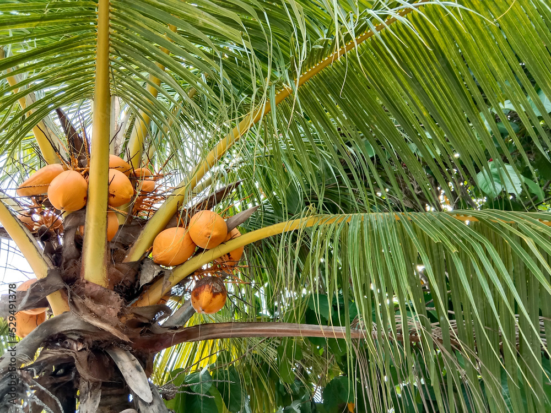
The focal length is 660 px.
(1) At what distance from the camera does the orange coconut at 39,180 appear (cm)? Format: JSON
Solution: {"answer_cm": 268.3}
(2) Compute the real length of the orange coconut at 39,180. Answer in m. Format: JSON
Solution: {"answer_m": 0.214}
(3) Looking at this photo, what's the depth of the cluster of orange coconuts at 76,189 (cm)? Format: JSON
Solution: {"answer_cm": 256.8}
